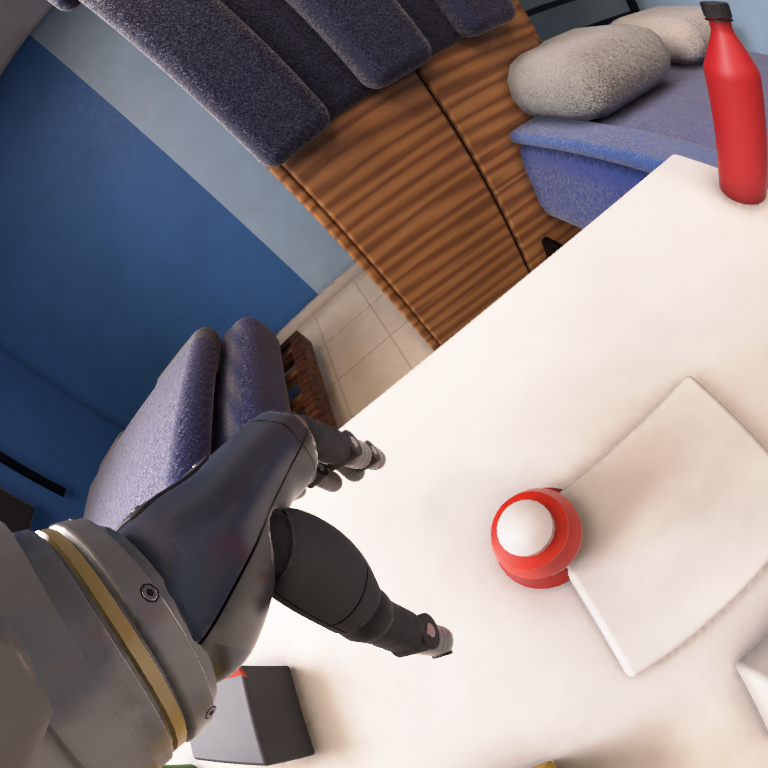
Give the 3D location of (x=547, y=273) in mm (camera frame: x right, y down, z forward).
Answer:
(173, -117, 336)

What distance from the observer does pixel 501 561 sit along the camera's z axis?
0.184 metres

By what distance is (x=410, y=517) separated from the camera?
0.289 metres

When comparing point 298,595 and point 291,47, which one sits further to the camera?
point 291,47

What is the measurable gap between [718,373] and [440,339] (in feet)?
3.075

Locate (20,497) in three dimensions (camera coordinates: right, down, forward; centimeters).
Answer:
(-202.0, 63.1, 114.8)

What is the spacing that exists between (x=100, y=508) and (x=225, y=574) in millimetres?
1626

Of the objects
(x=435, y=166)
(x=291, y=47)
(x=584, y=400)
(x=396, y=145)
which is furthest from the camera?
(x=435, y=166)

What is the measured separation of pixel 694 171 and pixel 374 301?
1.688m

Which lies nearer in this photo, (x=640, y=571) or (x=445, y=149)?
(x=640, y=571)

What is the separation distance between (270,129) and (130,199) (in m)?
1.526

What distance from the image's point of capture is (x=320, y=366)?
6.104 ft

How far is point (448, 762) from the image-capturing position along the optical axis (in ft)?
0.483

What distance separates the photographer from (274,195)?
66.74 inches

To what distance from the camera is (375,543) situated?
29.4 cm

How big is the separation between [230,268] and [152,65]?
130.9cm

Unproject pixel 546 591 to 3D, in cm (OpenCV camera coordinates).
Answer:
(11.0, 14.0, 19.4)

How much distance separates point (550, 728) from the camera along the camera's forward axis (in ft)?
0.435

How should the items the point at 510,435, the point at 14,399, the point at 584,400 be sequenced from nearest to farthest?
the point at 584,400, the point at 510,435, the point at 14,399

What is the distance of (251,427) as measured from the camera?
12.0 centimetres

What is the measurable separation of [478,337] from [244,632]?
33.1cm

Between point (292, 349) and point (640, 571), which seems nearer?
point (640, 571)

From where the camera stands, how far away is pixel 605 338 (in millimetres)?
261
